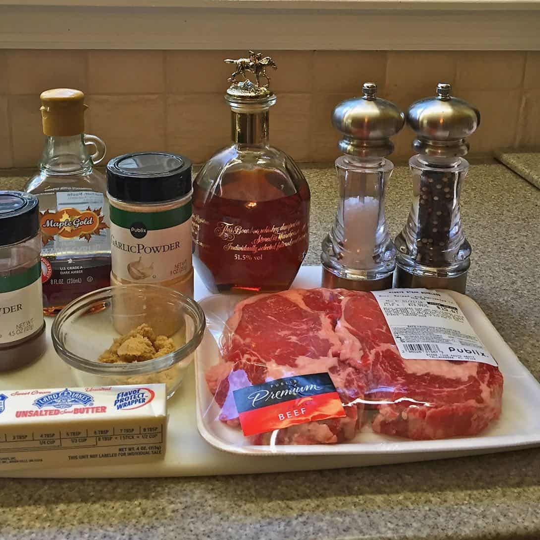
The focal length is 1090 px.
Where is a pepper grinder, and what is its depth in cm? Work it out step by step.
Pixel: (436, 193)
Edge pixels: (429, 286), (445, 83)
Apparent span = √((445 − 429)² + (286 − 83)²) = 204 px
Actual span ≈ 15.2 cm
Distance = focal length × actual span / apparent span = 1090 × 15.2 / 204 = 81.2 cm
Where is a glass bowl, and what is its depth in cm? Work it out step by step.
Pixel: (121, 319)
Edge pixels: (52, 338), (203, 330)
Apparent span = √((203 − 52)² + (338 − 330)²) = 151 px
Actual span ≈ 10.4 cm
Distance = focal length × actual span / apparent span = 1090 × 10.4 / 151 = 75.1 cm
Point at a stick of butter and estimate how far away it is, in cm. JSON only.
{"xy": [59, 426], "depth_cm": 63.4}
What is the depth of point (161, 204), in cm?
73.4
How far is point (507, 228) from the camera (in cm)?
98.1
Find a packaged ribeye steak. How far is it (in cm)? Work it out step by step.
Pixel: (352, 367)
Edge pixels: (212, 367), (501, 374)
Apparent span = √((501 − 212)² + (374 − 367)²) = 289 px
Actual span ≈ 18.6 cm
Distance = focal length × actual span / apparent span = 1090 × 18.6 / 289 = 70.2 cm
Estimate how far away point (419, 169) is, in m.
0.805
